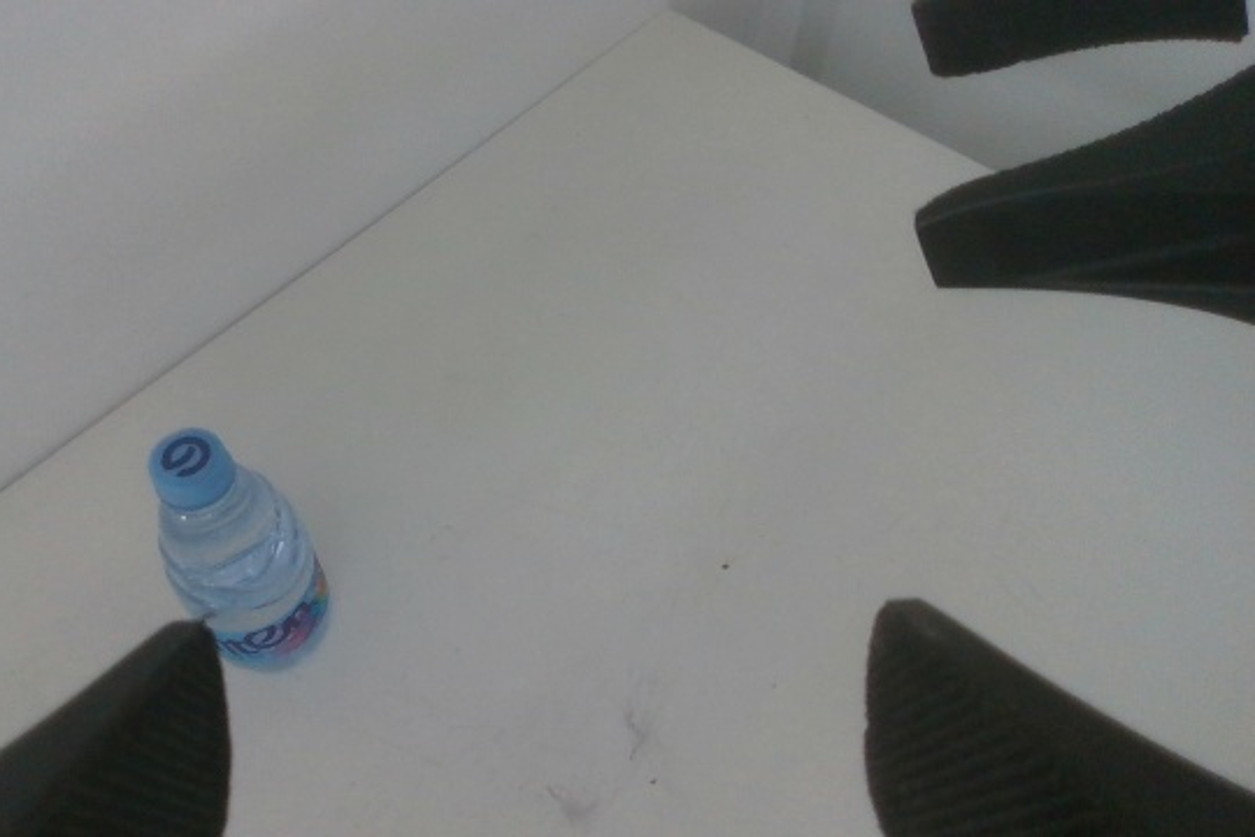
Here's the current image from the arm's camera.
[request] What would you say the width of the bottle at (245, 573) is, in cm?
[reply] 6.2 centimetres
